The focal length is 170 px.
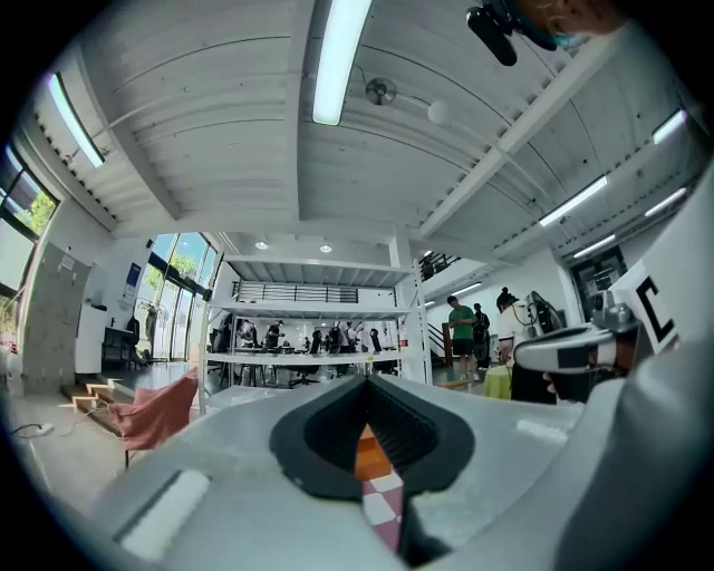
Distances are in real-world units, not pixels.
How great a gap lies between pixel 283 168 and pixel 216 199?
1088mm

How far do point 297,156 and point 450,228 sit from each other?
7.766 ft

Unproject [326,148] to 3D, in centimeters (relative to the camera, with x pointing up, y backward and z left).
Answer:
(133.6, -130.4, 32.7)

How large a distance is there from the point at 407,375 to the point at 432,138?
2.488 m

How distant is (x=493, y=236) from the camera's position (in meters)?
2.583

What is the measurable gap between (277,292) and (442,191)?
21.973 feet

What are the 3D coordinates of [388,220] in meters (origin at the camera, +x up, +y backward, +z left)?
(1.018, -2.340, -0.407)

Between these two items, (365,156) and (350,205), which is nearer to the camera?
(365,156)

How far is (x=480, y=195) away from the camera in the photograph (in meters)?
1.755

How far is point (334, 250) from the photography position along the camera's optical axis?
6.677m

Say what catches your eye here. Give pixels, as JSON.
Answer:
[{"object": "box", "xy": [368, 452]}]

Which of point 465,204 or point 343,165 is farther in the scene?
point 465,204

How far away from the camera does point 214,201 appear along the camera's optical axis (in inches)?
65.38

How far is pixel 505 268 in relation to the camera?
3547mm

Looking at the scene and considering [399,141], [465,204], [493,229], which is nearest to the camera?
[399,141]

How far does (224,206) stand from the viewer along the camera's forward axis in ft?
5.877

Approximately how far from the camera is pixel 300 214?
205.5 cm

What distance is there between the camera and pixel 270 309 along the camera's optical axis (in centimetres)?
120.2
